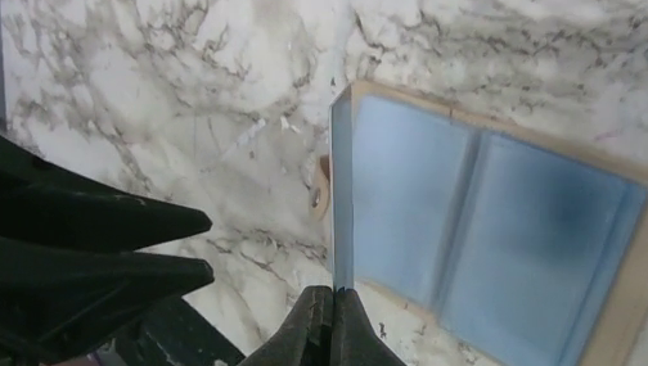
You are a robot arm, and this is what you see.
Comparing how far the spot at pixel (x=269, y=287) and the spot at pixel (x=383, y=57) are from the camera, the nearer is the spot at pixel (x=383, y=57).
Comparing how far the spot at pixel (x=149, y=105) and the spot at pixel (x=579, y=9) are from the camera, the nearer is the spot at pixel (x=579, y=9).
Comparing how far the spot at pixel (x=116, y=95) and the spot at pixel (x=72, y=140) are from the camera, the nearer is the spot at pixel (x=116, y=95).
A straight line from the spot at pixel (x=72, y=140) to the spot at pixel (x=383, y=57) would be 0.39 metres long.
